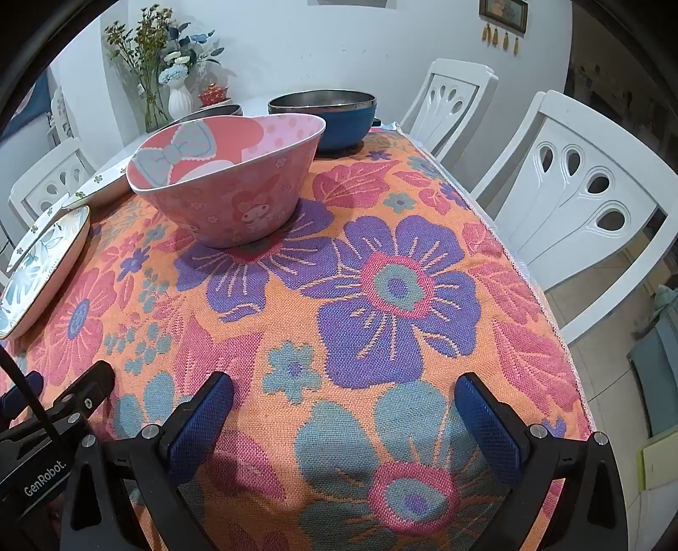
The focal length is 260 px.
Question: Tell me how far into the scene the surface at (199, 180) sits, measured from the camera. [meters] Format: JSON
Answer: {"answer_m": 0.095}

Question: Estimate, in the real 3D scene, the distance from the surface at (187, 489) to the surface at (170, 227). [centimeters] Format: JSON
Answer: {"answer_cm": 19.6}

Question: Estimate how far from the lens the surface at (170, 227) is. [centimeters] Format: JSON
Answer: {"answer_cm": 18.2}

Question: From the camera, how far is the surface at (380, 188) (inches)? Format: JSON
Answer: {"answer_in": 7.9}

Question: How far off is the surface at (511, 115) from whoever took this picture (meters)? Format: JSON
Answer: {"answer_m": 0.548}

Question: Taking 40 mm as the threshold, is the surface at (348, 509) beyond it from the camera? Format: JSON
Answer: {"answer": true}

